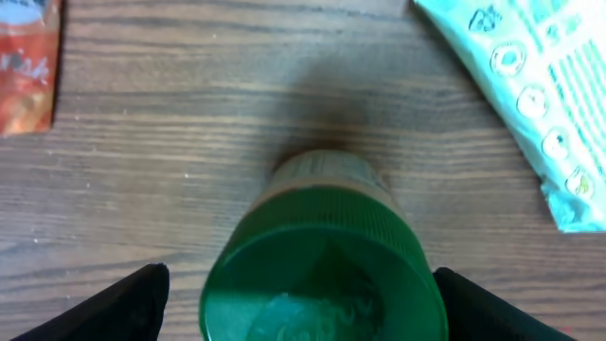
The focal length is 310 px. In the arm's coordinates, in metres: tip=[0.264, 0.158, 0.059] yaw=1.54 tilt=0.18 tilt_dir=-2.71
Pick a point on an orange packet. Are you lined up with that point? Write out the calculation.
Orange packet: pixel (27, 65)
Going straight down, the gripper lands at: (299, 282)
Offset right in the picture ≈ -0.129 m
Offset up in the picture ≈ 0.067 m
Picture right, in the arm's axes = (cos(yaw), sin(yaw)) = (cos(1.54), sin(1.54)) = (0.031, 1.000)
Picture up, in the arm's axes = (-sin(yaw), cos(yaw)) = (-1.000, 0.031)
Move = offset right × picture right + offset up × picture up = -0.129 × (0.031, 1.000) + 0.067 × (-1.000, 0.031) = (-0.071, -0.127) m
Goal = tip + move = (0.264, 0.158) + (-0.071, -0.127) = (0.193, 0.031) m
Length of the move = √((-0.071)² + (-0.127)²) = 0.145 m
Lined up (within 0.02 m)? 0.145 ≥ 0.02, so no
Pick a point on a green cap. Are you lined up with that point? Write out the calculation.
Green cap: pixel (322, 275)
Going straight down, the gripper lands at: (299, 282)
Offset right in the picture ≈ 0.008 m
Offset up in the picture ≈ 0.016 m
Picture right, in the arm's axes = (cos(yaw), sin(yaw)) = (cos(1.54), sin(1.54)) = (0.031, 1.000)
Picture up, in the arm's axes = (-sin(yaw), cos(yaw)) = (-1.000, 0.031)
Move = offset right × picture right + offset up × picture up = 0.008 × (0.031, 1.000) + 0.016 × (-1.000, 0.031) = (-0.016, 0.008) m
Goal = tip + move = (0.264, 0.158) + (-0.016, 0.008) = (0.248, 0.166) m
Length of the move = √((-0.016)² + 0.008²) = 0.018 m
Lined up (within 0.02 m)? 0.018 < 0.02, so yes
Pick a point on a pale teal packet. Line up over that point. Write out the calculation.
Pale teal packet: pixel (530, 95)
Going straight down, the gripper lands at: (299, 282)
Offset right in the picture ≈ 0.083 m
Offset up in the picture ≈ 0.056 m
Picture right, in the arm's axes = (cos(yaw), sin(yaw)) = (cos(1.54), sin(1.54)) = (0.031, 1.000)
Picture up, in the arm's axes = (-sin(yaw), cos(yaw)) = (-1.000, 0.031)
Move = offset right × picture right + offset up × picture up = 0.083 × (0.031, 1.000) + 0.056 × (-1.000, 0.031) = (-0.053, 0.085) m
Goal = tip + move = (0.264, 0.158) + (-0.053, 0.085) = (0.211, 0.243) m
Length of the move = √((-0.053)² + 0.085²) = 0.100 m
Lined up before the move (within 0.02 m)? 0.100 ≥ 0.02, so no
